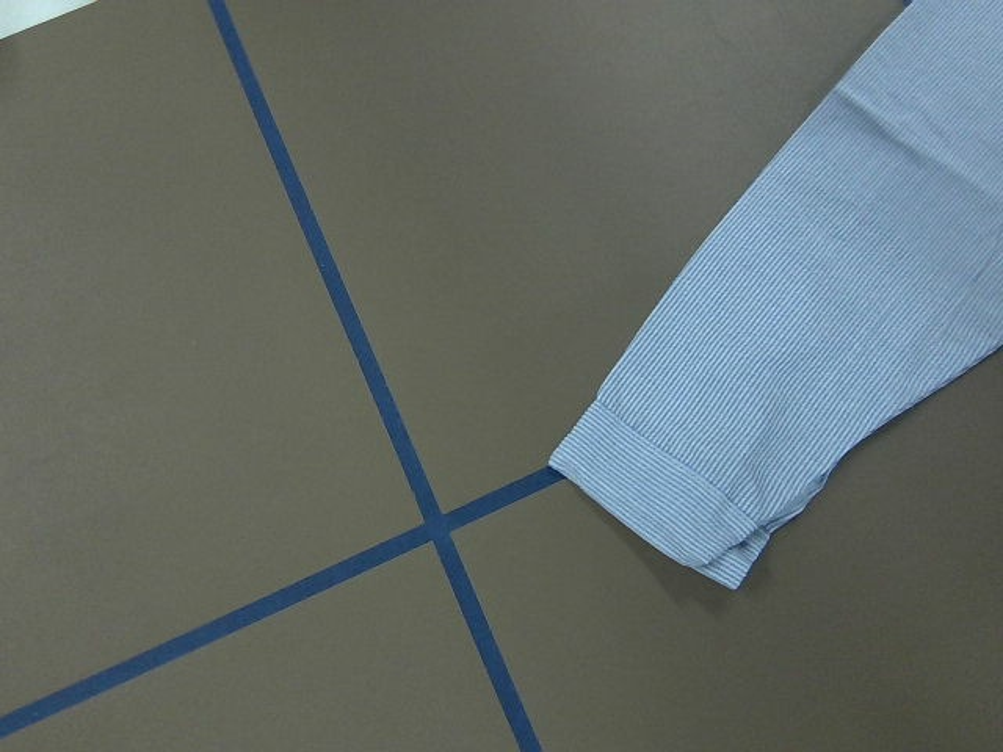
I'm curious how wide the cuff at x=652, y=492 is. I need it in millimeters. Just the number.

43

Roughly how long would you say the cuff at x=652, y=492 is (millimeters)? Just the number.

113

